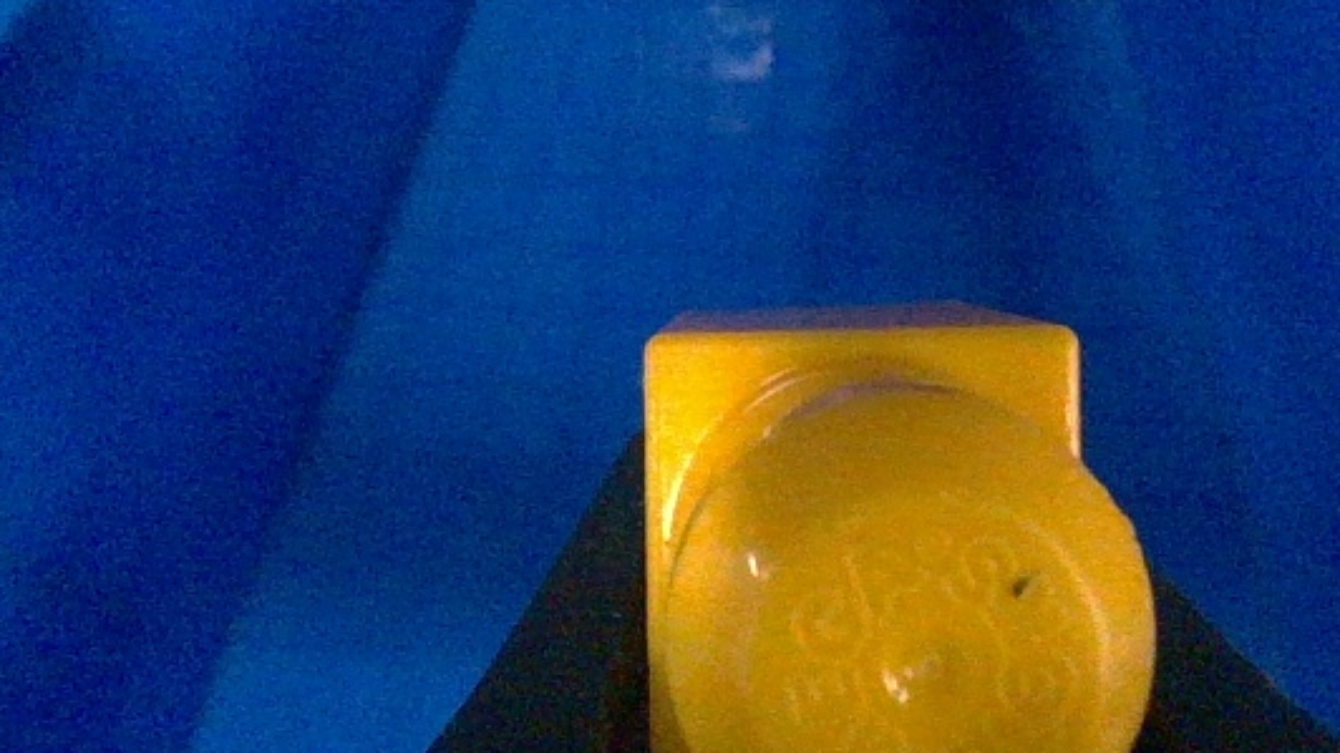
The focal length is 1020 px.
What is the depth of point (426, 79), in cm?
43.9
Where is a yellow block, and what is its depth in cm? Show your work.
Position in the image: (900, 613)
Edge pixels: (648, 566), (1144, 566)
Apparent size = 1144 − 648 = 496 px
True size ≈ 3.2 cm
Distance from the camera = focal length × true size ÷ apparent size = 1020 × 3.2 ÷ 496 = 6.6 cm
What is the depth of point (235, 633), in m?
0.303
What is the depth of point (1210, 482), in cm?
32.5
